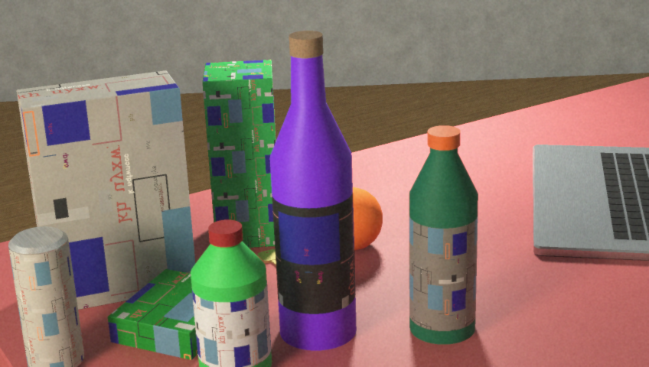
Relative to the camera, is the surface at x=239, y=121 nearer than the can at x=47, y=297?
no

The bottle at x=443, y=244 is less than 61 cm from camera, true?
no

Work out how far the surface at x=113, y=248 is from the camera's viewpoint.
113.5 cm

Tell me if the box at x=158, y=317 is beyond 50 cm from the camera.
yes

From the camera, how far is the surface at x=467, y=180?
101.6 cm

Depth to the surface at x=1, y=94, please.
434.7 cm

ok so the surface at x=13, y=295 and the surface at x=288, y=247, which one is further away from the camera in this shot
the surface at x=13, y=295

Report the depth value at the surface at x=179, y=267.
116.7 cm

